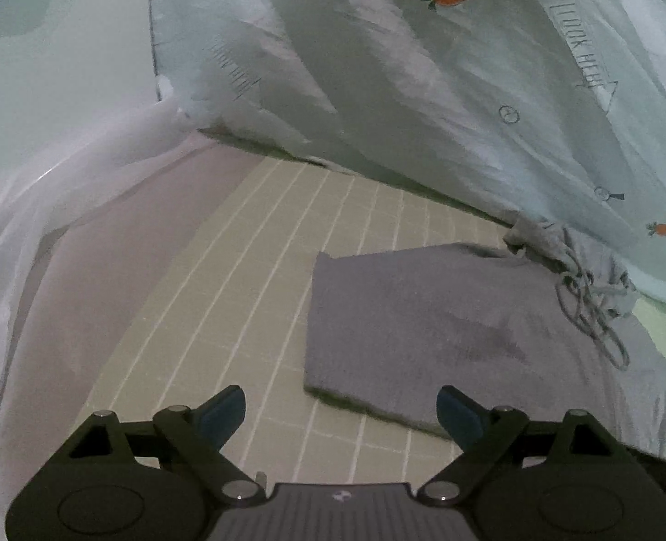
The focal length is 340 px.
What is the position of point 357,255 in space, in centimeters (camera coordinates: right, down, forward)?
(2.7, -1.6, 37.5)

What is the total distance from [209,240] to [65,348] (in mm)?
195

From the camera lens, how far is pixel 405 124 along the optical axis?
416 mm

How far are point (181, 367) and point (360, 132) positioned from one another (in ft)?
1.207

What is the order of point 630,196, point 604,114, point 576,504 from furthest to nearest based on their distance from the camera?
point 630,196 → point 604,114 → point 576,504

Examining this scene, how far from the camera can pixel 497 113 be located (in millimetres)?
371

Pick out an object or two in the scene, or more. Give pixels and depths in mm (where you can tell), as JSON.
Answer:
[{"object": "shorts", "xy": [455, 334], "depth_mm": 318}, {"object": "white sheet", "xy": [34, 251]}, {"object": "pale blue quilt", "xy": [432, 91], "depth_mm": 377}, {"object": "checked mat", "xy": [231, 297], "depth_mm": 309}]

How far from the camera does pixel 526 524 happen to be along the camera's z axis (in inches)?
1.49

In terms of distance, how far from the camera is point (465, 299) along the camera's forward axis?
35.4 cm

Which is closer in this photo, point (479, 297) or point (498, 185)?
point (479, 297)

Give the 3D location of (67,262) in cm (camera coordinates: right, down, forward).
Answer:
(-30.3, -1.5, 29.8)

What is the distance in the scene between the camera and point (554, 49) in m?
0.272

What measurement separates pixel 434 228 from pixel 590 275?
25.8 centimetres

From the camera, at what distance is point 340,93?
16.07 inches

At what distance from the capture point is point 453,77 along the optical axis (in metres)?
0.356

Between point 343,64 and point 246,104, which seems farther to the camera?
point 246,104

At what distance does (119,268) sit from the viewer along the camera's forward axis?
307 millimetres

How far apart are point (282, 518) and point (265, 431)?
0.201 metres
